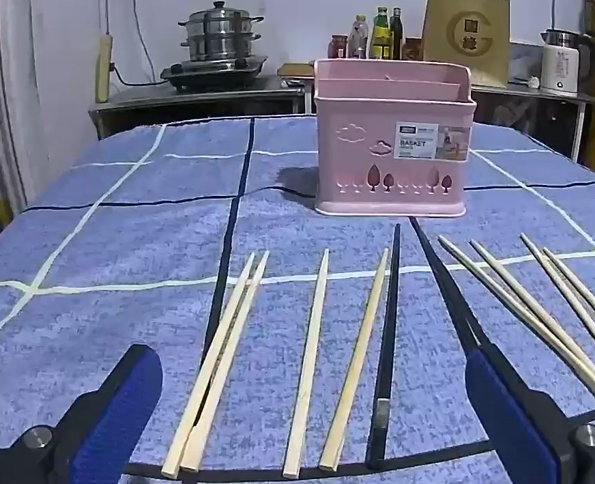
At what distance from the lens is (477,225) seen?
0.359m

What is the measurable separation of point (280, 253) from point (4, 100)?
1117 mm

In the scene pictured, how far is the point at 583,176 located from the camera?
475 mm

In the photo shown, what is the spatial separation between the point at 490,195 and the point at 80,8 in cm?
134.8

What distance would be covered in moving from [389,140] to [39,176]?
1140mm

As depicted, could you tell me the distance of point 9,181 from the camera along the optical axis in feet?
3.525

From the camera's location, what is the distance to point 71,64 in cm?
111.4

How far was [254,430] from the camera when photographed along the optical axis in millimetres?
185

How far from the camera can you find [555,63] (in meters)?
1.153

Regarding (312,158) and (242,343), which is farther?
(312,158)

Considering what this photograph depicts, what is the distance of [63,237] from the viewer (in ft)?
1.180

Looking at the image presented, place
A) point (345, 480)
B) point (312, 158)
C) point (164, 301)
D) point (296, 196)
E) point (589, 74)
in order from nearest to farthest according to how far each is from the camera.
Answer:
point (345, 480), point (164, 301), point (296, 196), point (312, 158), point (589, 74)

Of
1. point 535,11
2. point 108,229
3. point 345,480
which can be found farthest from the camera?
point 535,11

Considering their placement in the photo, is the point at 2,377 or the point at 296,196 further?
the point at 296,196

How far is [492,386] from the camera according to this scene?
0.087m

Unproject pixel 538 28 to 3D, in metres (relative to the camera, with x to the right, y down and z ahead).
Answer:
(1.068, -0.952, 1.466)

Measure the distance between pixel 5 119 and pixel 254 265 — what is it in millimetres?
1118

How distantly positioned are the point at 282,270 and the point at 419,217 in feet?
0.495

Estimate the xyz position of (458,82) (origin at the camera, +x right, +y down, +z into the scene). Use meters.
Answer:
(0.160, -0.160, 0.376)

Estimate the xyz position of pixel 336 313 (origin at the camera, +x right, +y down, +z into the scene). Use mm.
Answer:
(24, 45, 263)

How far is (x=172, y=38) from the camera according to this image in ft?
5.281

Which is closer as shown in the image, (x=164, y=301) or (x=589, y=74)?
(x=164, y=301)

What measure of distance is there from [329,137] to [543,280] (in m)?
0.216
